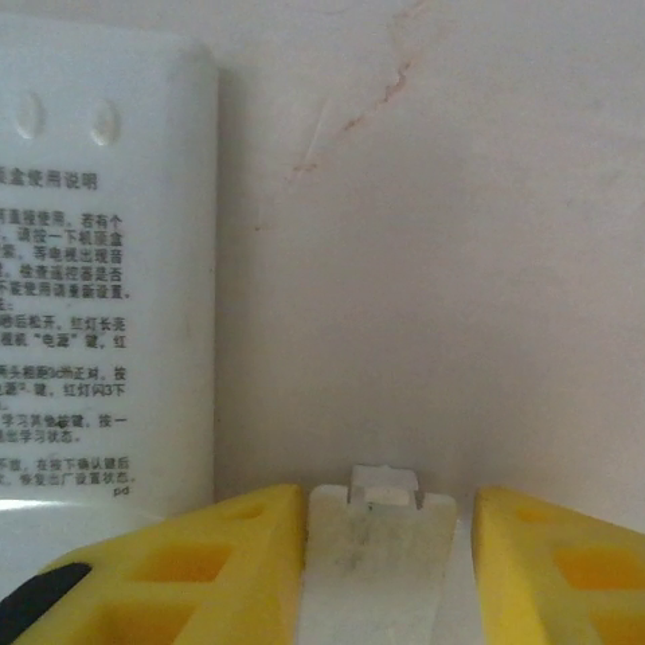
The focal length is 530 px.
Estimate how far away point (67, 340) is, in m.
0.07
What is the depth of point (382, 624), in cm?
9.2
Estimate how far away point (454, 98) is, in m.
0.08
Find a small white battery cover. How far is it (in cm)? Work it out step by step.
Pixel: (382, 558)
Edges: (306, 551), (447, 564)
Apparent size = √((447 - 306)² + (564 - 551)²) = 142 px
Real size ≈ 2.4 cm
Distance from the camera = focal length × real size / apparent size = 530 × 2.4 / 142 = 9.0 cm
